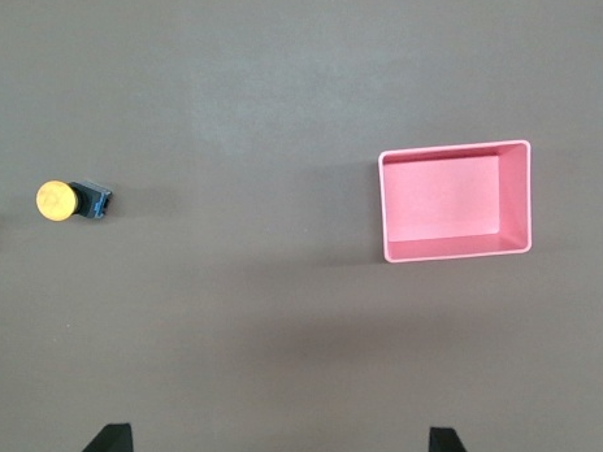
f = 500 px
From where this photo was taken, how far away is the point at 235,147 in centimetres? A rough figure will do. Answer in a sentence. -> I'd estimate 56 cm.
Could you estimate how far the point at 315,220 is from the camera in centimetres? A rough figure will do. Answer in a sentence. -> It's about 56 cm away.
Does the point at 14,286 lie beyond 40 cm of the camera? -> Yes.
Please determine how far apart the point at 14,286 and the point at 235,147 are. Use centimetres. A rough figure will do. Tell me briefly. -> Close to 31 cm.
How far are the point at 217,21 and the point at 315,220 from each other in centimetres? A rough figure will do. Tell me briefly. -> About 23 cm.
